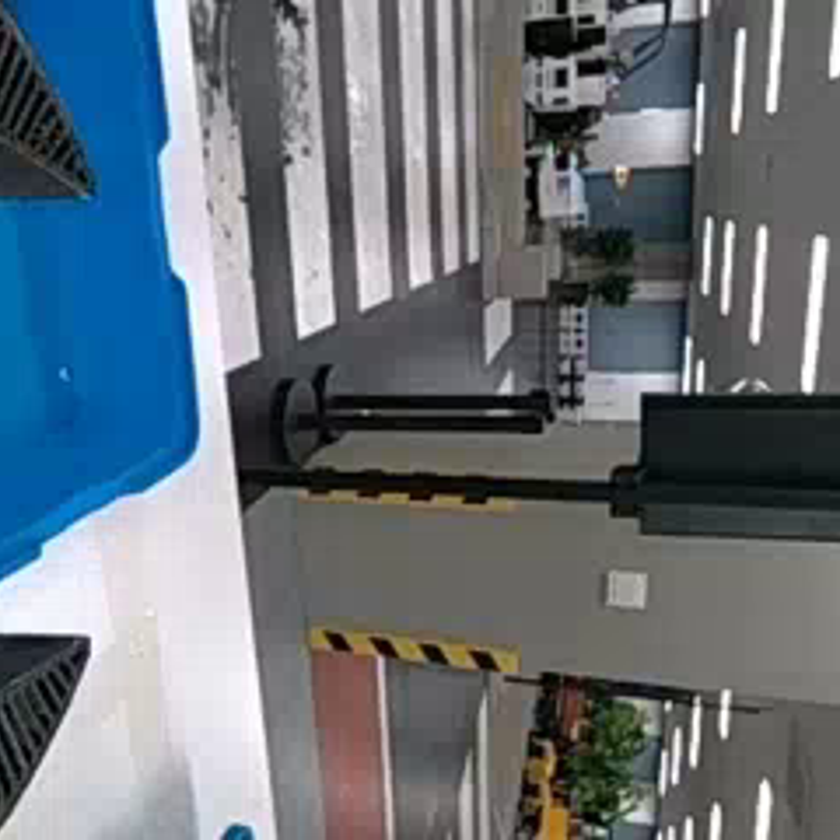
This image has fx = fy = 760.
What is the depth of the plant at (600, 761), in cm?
1017.6
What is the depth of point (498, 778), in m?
8.055
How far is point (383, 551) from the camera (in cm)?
274.3
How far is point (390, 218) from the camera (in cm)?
386.3
